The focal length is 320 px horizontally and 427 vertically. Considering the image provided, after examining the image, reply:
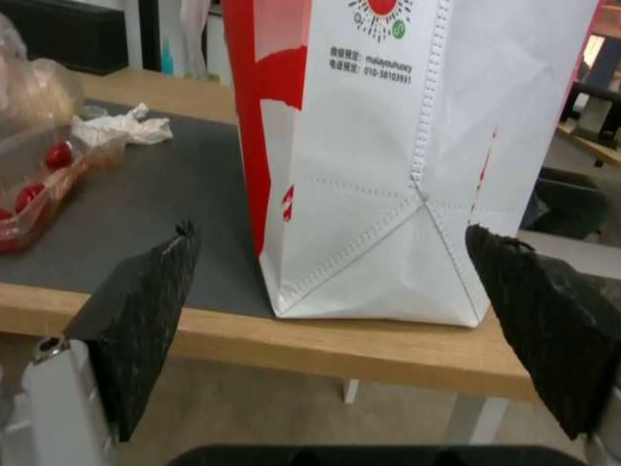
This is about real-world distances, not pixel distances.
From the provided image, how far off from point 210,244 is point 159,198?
0.325 ft

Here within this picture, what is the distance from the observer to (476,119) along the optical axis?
0.24 meters

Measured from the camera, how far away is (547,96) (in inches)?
9.42

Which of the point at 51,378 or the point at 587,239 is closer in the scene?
the point at 51,378

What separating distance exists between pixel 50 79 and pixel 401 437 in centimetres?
119.9

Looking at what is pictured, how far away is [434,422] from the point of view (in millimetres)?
1200

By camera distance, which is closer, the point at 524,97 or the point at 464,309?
the point at 524,97

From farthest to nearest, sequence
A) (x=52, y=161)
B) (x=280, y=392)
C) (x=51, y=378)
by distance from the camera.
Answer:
1. (x=280, y=392)
2. (x=52, y=161)
3. (x=51, y=378)

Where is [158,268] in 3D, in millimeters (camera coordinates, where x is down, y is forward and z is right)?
(8, 94, -45)

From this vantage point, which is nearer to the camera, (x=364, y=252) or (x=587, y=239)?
(x=364, y=252)

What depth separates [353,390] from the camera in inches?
47.53

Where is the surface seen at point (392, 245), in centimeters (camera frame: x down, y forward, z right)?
(0.8, 26.1, 6.6)

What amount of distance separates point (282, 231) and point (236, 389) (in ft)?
3.29

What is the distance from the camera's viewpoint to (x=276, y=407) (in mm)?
1119

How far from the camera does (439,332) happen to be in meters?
0.30

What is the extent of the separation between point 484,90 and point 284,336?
0.21 m

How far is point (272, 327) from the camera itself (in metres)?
0.28

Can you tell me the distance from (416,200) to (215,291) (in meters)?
0.19

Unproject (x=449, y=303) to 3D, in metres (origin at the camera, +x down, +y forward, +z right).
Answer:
(0.047, 0.286, 0.123)

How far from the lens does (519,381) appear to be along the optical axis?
275 millimetres

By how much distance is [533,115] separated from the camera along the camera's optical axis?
242 mm

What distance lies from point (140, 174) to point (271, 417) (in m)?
0.85

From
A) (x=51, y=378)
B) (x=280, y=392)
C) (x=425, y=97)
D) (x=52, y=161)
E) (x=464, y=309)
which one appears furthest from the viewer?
(x=280, y=392)
